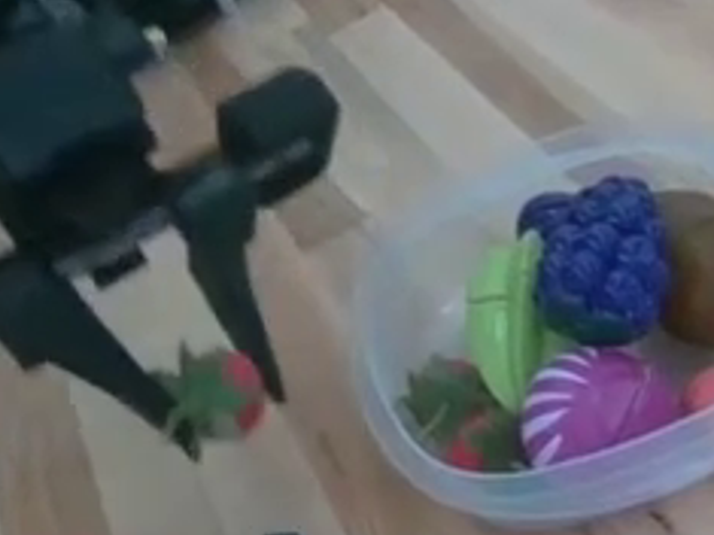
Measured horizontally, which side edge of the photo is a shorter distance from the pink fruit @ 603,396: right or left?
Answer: right
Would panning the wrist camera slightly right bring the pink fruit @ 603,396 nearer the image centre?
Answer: yes
